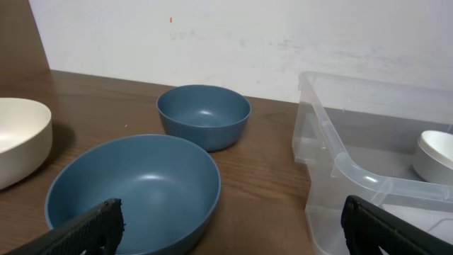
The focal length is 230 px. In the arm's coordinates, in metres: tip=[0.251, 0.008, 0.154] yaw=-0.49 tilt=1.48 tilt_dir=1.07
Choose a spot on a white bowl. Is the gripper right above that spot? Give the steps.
White bowl: pixel (25, 115)
Going straight down, the gripper lands: below the image
Offset right in the image ≈ -0.296 m
Offset up in the image ≈ 0.242 m
Image right, in the arm's axes = (cos(yaw), sin(yaw)) = (cos(-0.49), sin(-0.49)) = (0.882, -0.471)
Image up, in the arm's axes = (-sin(yaw), cos(yaw)) = (0.471, 0.882)
Move = offset right × image right + offset up × image up = -0.296 × (0.882, -0.471) + 0.242 × (0.471, 0.882) = (-0.147, 0.353) m
New position = tip + move = (0.251, 0.008) + (-0.147, 0.353) = (0.104, 0.361) m
Distance to move = √((-0.147)² + 0.353²) = 0.382 m
Lined up (within 0.02 m)? 0.382 ≥ 0.02, so no
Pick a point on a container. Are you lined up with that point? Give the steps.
Container: pixel (364, 117)
Going straight down, the gripper lands: below the image
Offset right in the image ≈ 0.260 m
Offset up in the image ≈ 0.301 m
Image right, in the arm's axes = (cos(yaw), sin(yaw)) = (cos(-0.49), sin(-0.49)) = (0.882, -0.471)
Image up, in the arm's axes = (-sin(yaw), cos(yaw)) = (0.471, 0.882)
Move = offset right × image right + offset up × image up = 0.260 × (0.882, -0.471) + 0.301 × (0.471, 0.882) = (0.371, 0.143) m
New position = tip + move = (0.251, 0.008) + (0.371, 0.143) = (0.622, 0.151) m
Distance to move = √(0.371² + 0.143²) = 0.398 m
Lined up (within 0.02 m)? 0.398 ≥ 0.02, so no
